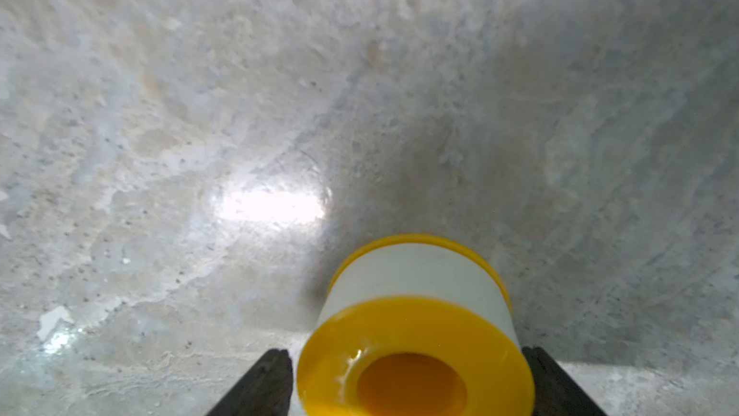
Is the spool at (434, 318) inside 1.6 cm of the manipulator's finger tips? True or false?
False
